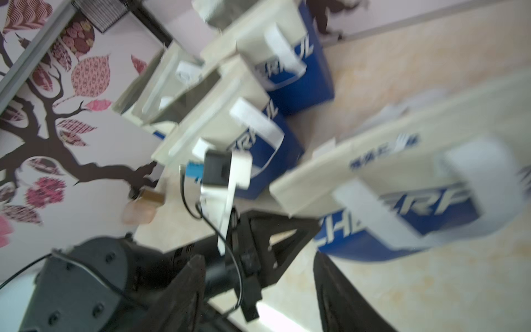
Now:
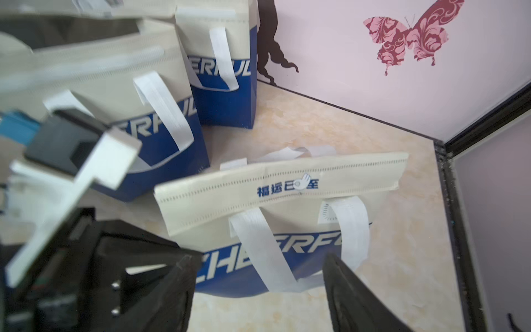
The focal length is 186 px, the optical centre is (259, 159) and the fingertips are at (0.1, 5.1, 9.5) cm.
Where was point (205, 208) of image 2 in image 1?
[309, 190]
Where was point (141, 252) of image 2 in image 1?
[276, 225]
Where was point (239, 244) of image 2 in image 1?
[347, 210]
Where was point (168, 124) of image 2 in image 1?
[262, 132]
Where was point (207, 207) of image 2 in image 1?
[311, 189]
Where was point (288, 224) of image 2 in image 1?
[397, 184]
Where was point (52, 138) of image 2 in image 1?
[210, 169]
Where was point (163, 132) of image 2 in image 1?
[260, 139]
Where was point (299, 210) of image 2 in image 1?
[407, 168]
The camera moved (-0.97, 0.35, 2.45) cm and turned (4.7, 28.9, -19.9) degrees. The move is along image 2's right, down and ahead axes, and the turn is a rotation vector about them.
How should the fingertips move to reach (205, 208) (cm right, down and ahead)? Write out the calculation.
In image 1: (309, 190)
Lens distortion: small
With the camera's turn undone = (309, 190) rotated by (-4.7, -28.9, 19.9) degrees = (198, 205)
Shift in x = 198 - 205 = -7 px, too small to triangulate
Estimated depth ~ 13.5 cm
Right of the camera ~ -3.9 cm
Down from the camera ~ 3.3 cm
From the fingertips = (right, down, depth) - fingertips = (-3.9, 3.3, 13.5) - (0.1, 5.1, 9.5) = (-4.0, -1.8, 4.0) cm
Between the fingers? no
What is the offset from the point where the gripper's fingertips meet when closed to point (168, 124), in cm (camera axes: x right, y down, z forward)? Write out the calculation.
In image 1: (262, 132)
Lens distortion: small
With the camera's turn undone = (262, 132) rotated by (-4.7, -28.9, 19.9) degrees = (171, 131)
Shift in y = 131 - 124 = 7 px, too small to triangulate
Estimated depth ~ 22.8 cm
Right of the camera ~ -11.1 cm
Down from the camera ~ -4.0 cm
From the fingertips = (right, down, depth) - fingertips = (-11.1, -4.0, 22.8) - (0.1, 5.1, 9.5) = (-11.2, -9.1, 13.3) cm
Between the fingers? no
